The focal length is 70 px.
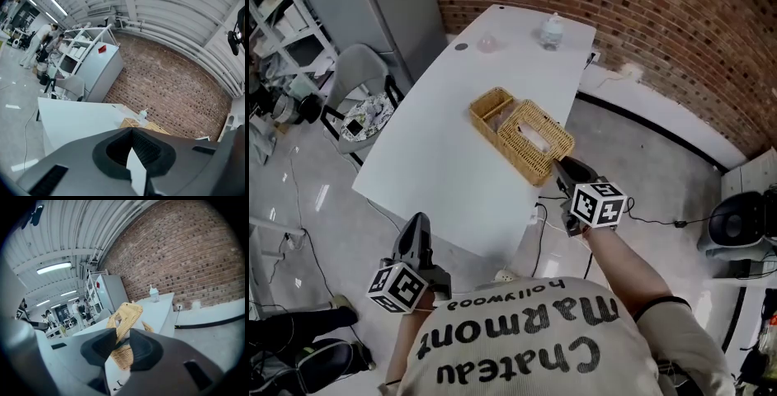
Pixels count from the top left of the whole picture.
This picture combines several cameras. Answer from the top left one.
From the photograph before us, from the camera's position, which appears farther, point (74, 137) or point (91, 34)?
point (91, 34)

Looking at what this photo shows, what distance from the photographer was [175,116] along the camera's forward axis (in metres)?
1.151

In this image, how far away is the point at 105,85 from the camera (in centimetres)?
129.6

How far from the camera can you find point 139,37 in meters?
1.493

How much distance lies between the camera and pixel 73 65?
1588mm

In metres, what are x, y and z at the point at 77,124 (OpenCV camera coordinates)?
(-0.211, 0.125, 0.285)

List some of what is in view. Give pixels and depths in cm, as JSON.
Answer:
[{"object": "box", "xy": [129, 123], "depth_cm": 41.6}]

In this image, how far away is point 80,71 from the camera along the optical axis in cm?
111.4

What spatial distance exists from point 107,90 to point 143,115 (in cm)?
95.3

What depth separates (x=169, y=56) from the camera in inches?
49.04

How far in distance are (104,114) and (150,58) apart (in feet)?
5.126

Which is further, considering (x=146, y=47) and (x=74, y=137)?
(x=146, y=47)

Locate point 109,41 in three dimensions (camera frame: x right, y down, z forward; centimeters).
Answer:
(-36.7, -140.6, 140.1)

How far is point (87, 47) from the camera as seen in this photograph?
1.306m

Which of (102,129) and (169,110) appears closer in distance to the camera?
(102,129)

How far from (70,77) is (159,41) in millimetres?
2149

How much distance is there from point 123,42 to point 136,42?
0.373 m

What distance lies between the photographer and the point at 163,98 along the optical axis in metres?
1.251
